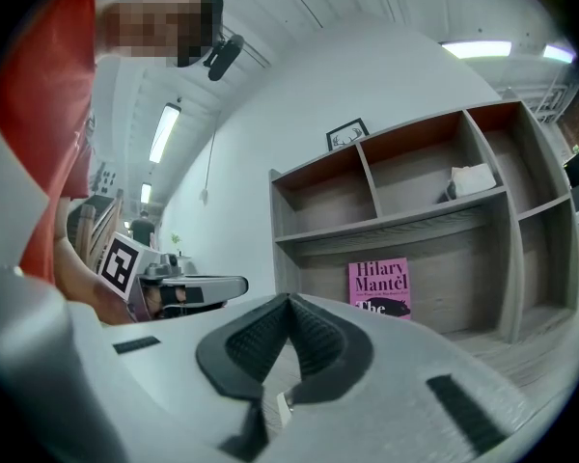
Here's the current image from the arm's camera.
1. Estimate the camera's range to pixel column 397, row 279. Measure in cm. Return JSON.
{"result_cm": 32.6}
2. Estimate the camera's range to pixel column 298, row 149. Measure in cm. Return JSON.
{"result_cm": 62.2}
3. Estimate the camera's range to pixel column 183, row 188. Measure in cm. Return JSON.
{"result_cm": 198.6}
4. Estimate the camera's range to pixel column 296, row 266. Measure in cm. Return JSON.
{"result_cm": 53.9}
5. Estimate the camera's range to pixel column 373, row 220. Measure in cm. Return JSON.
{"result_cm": 29.5}
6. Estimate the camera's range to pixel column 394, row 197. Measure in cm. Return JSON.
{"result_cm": 37.7}
